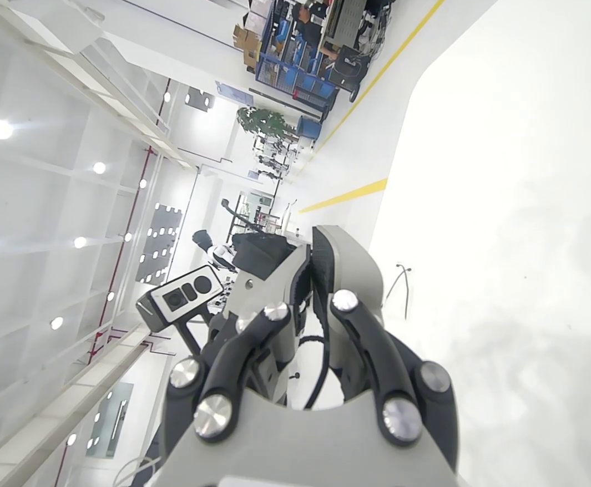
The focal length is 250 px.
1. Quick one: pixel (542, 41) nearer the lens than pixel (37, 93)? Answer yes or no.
Yes.
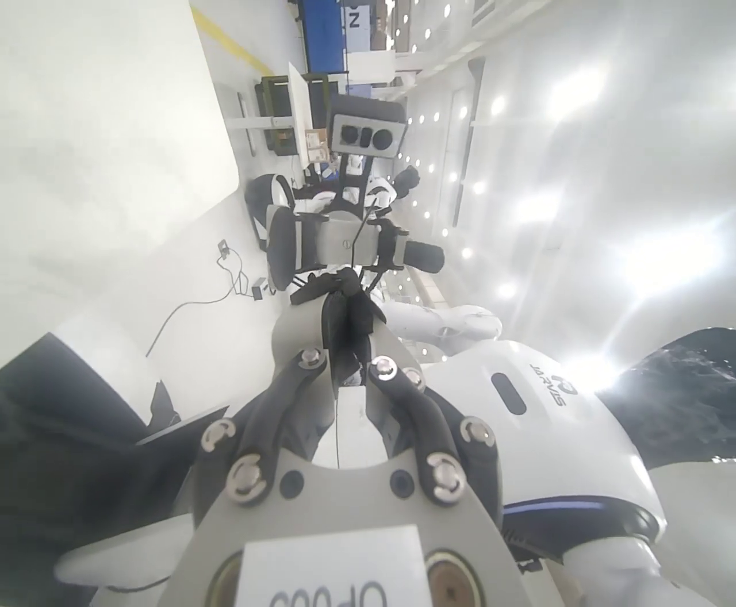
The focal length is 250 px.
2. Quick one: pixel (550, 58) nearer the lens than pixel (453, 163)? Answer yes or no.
Yes.
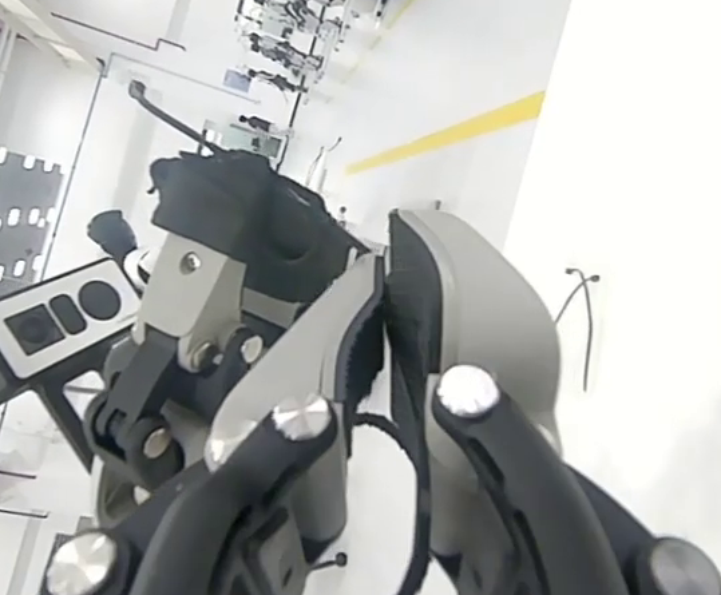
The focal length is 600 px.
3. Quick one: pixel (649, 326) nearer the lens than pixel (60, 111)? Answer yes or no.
Yes.
